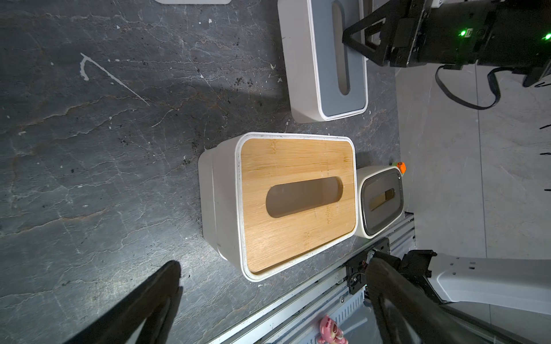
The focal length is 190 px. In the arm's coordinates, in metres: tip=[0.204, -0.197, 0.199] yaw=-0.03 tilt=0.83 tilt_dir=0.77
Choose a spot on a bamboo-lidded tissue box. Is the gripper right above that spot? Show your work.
Bamboo-lidded tissue box: pixel (278, 182)
Where the gripper would land: (186, 219)
Offset right in the image ≈ 0.055 m
Offset up in the image ≈ 0.043 m
Image right, in the arm's axes = (cos(yaw), sin(yaw)) = (cos(-0.03), sin(-0.03)) = (1.000, -0.030)
Image up, in the arm's axes = (-sin(yaw), cos(yaw)) = (0.030, 1.000)
Move = offset right × image right + offset up × image up = 0.055 × (1.000, -0.030) + 0.043 × (0.030, 1.000) = (0.056, 0.041) m
Target = tip + move = (0.204, -0.197) + (0.056, 0.041) = (0.260, -0.156) m
Distance to move = √(0.056² + 0.041²) = 0.069 m
Lined up (within 0.02 m)? 0.069 ≥ 0.02, so no
